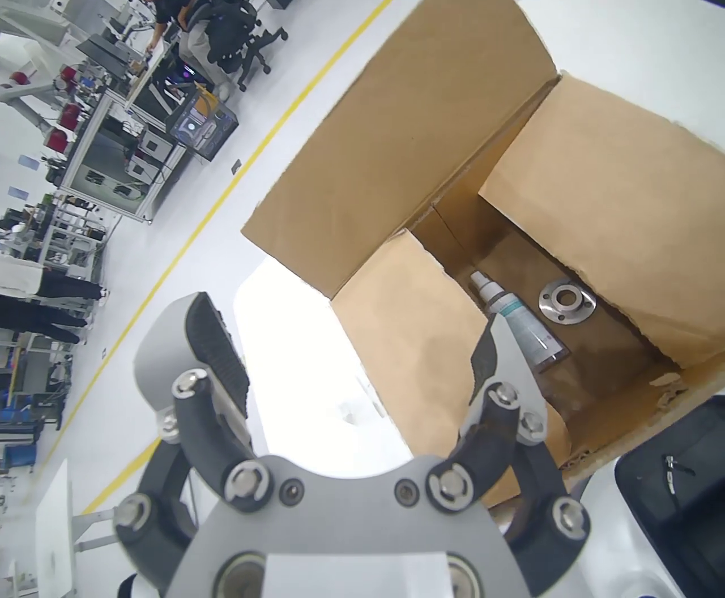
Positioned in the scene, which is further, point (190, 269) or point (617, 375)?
point (190, 269)

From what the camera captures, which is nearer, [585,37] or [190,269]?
[585,37]

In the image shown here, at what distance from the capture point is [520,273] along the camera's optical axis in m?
0.352

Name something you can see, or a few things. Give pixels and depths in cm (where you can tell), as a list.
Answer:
- bottle [523,326]: 30.0 cm
- metal ring [566,301]

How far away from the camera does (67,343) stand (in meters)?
3.833

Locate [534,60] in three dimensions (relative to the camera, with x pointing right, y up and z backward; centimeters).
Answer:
(15.5, 20.5, -21.2)

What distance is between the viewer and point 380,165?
25.6 cm

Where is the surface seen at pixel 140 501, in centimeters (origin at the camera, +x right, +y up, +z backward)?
(-5.4, -5.1, -6.4)

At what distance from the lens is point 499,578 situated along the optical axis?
0.149 ft

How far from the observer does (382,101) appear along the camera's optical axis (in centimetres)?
23.0

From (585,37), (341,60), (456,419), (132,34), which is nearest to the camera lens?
(456,419)

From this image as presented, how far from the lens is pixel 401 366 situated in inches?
9.86

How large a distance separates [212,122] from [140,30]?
249.5 centimetres

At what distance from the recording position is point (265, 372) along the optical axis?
58.0cm

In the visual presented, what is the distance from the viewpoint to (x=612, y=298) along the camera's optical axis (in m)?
0.209

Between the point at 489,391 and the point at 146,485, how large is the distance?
0.104 metres

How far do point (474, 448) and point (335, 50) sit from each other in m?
2.530

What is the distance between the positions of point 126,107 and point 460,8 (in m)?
3.239
